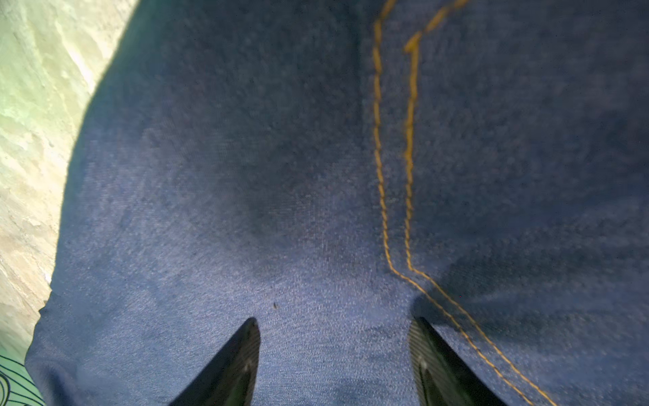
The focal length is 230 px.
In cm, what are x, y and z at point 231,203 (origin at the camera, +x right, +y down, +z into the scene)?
(-4.0, 0.1, 9.1)

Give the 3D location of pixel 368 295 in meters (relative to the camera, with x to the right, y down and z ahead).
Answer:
(0.016, 0.038, 0.097)

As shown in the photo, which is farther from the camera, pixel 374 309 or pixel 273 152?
pixel 374 309

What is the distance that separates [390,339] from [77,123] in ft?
0.612

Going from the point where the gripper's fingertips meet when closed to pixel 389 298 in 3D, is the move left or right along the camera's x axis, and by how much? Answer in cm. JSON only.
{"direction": "right", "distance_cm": 2.5}

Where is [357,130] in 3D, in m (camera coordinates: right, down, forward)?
(0.008, -0.019, 0.067)

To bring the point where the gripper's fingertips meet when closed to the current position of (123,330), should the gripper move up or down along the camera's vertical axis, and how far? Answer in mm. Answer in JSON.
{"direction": "down", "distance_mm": 49}

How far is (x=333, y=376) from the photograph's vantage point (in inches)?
5.20

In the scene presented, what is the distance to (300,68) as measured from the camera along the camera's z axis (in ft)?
0.211

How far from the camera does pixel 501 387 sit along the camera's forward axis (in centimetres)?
9.6

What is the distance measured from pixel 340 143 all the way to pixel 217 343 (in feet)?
0.533

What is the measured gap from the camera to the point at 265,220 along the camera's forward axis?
0.091m

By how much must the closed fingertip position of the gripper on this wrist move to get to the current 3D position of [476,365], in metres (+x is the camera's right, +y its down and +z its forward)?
(0.061, 0.015, 0.001)

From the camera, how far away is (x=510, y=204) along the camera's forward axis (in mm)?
64

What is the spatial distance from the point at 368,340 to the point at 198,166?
0.105 meters

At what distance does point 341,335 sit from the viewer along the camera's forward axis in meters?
0.115

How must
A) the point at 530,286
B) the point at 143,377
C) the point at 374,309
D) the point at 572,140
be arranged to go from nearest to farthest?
1. the point at 572,140
2. the point at 530,286
3. the point at 374,309
4. the point at 143,377

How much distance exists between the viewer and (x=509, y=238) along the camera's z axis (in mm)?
70

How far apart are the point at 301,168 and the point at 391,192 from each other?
31 millimetres

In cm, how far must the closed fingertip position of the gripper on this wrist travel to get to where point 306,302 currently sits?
1.9

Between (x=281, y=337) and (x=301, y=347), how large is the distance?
13mm

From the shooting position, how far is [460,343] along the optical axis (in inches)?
3.68

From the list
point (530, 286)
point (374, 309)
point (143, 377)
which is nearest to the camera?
point (530, 286)

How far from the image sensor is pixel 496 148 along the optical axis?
2.27 inches

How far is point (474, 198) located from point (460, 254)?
0.021 meters

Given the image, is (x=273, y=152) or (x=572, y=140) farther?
(x=273, y=152)
